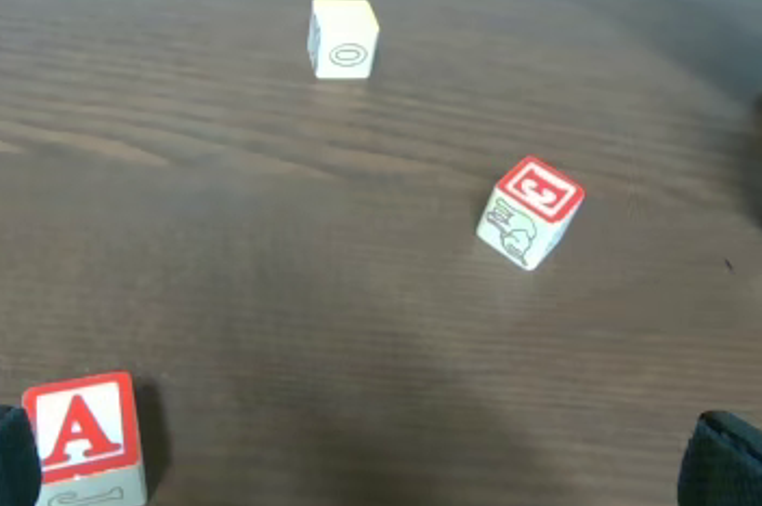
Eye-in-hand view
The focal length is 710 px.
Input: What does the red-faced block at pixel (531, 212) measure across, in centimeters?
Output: It's about 3.3 centimeters across.
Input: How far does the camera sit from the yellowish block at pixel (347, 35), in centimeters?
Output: I'd say 35.6 centimeters.
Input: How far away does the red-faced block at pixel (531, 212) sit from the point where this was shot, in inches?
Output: 11.2 inches, roughly.
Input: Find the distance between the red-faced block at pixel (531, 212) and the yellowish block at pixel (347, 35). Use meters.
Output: Estimated: 0.137 meters.
